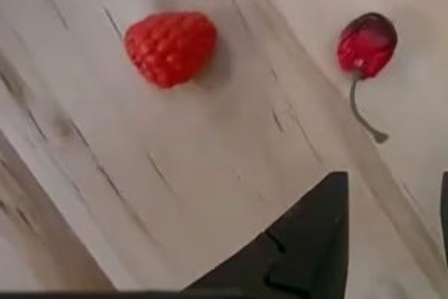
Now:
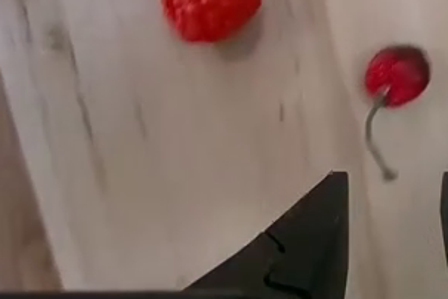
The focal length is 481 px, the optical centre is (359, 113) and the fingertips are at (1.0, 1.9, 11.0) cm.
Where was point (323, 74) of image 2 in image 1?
[301, 72]
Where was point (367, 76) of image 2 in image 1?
[339, 58]
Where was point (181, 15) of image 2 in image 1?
[147, 68]
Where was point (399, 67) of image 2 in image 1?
[362, 39]
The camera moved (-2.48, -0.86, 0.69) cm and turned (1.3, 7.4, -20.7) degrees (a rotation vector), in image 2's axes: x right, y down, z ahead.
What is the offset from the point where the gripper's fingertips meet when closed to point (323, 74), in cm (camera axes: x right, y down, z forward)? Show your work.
Match in image 1: (301, 72)
Lens distortion: small
Without the rotation = (301, 72) rotated by (-1.3, -7.4, 20.7) degrees = (255, 53)
Shift in x = 255 - 323 = -68 px
Pixels from centre = 255 - 359 = -104 px
Depth = (focal length · move right - pixels from centre · move ahead) / shift = (481 · (-2.48) - (-104) · 0.69) / (-68) = (-1192.88 - (-71.76)) / (-68) = -1121.12 / (-68) = 16.5 cm
Right of the camera = (x - centre x) · depth / focal length = (323 - 359) · 16.5 / 481 = -1.2 cm
Down from the camera = (y - centre y) · depth / focal length = (74 - 113) · 16.5 / 481 = -1.3 cm
Offset = (right, down, depth) - fingertips = (-1.2, -1.3, 16.5) - (1.0, 1.9, 11.0) = (-2.2, -3.2, 5.5) cm
If I closed now, would that point be between the fingertips? no
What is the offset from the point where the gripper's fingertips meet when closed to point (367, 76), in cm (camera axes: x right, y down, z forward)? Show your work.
Match in image 1: (339, 58)
Lens distortion: small
Without the rotation = (339, 58) rotated by (-1.3, -7.4, 20.7) degrees = (297, 54)
Shift in x = 297 - 367 = -70 px
Pixels from centre = 297 - 359 = -62 px
Depth = (focal length · move right - pixels from centre · move ahead) / shift = (481 · (-2.48) - (-62) · 0.69) / (-70) = (-1192.88 - (-42.78)) / (-70) = -1150.1 / (-70) = 16.4 cm
Right of the camera = (x - centre x) · depth / focal length = (367 - 359) · 16.4 / 481 = 0.3 cm
Down from the camera = (y - centre y) · depth / focal length = (76 - 113) · 16.4 / 481 = -1.3 cm
Offset = (right, down, depth) - fingertips = (0.3, -1.3, 16.4) - (1.0, 1.9, 11.0) = (-0.7, -3.2, 5.4) cm
If I closed now, would that point be between the fingertips? no
